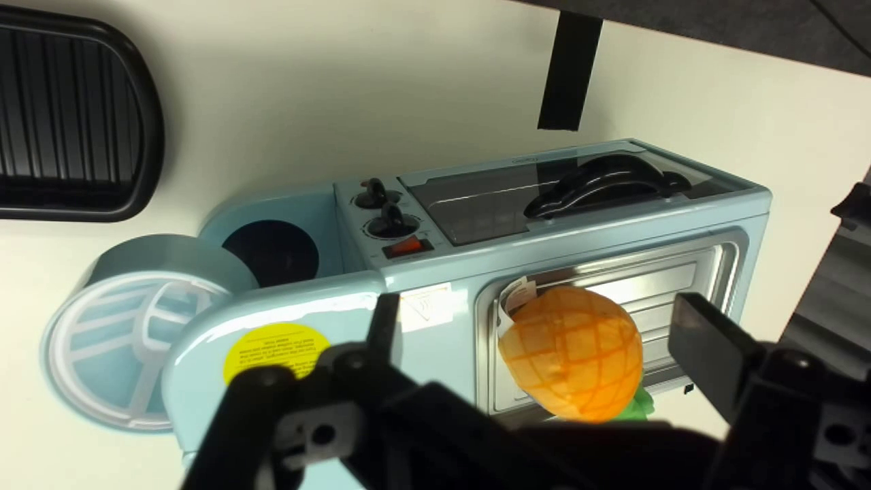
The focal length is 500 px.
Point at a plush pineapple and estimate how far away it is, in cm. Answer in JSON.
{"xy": [572, 354], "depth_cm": 30.4}
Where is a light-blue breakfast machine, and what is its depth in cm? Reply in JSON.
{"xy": [429, 273], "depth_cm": 31.1}
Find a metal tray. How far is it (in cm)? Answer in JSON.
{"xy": [731, 252], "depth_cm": 37.8}
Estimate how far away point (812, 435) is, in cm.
8.5
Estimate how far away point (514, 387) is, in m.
0.37
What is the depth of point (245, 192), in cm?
46.4
